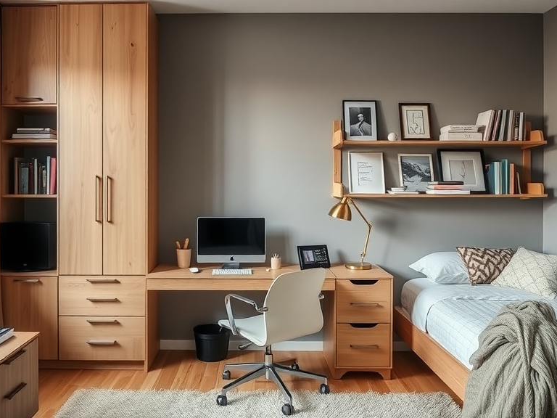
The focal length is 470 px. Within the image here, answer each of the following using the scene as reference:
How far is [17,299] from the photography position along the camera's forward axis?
10.5 ft

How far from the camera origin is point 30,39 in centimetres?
322

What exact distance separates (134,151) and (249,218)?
0.96 meters

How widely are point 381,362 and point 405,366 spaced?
14.2 inches

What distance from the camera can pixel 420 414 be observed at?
8.99 feet

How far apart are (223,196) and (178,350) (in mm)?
1278

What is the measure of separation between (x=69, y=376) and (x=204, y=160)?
184 cm

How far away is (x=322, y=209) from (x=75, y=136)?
6.30ft

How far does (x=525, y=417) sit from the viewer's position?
76.3 inches

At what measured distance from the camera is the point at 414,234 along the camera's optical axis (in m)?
3.81

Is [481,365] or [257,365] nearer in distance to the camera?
[481,365]

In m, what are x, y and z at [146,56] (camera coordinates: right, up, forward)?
(-0.92, 1.06, 3.23)

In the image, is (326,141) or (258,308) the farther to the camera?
(326,141)

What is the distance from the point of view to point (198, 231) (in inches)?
137

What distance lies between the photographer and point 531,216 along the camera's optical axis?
385 centimetres

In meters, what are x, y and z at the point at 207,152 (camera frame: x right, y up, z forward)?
(-0.56, 0.45, 3.70)

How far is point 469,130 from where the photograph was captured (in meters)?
3.59

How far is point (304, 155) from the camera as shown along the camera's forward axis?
3744mm

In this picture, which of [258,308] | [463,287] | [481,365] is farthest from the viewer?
[463,287]

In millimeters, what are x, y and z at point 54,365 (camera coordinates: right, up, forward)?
(-1615, -1125, 3298)

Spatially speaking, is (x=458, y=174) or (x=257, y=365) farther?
(x=458, y=174)

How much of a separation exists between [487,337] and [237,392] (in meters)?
1.52

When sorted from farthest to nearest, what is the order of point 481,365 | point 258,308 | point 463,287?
point 463,287 → point 258,308 → point 481,365
